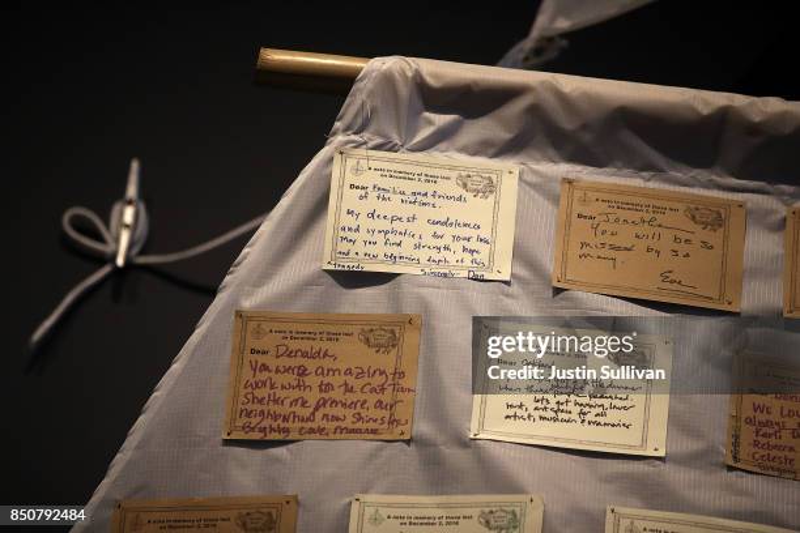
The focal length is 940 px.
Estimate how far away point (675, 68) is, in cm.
96.9
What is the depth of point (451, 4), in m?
0.964
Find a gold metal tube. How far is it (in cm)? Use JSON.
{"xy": [307, 69], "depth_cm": 64.4}
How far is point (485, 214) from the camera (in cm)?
65.5
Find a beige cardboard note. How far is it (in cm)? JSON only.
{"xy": [420, 214], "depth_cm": 64.8}
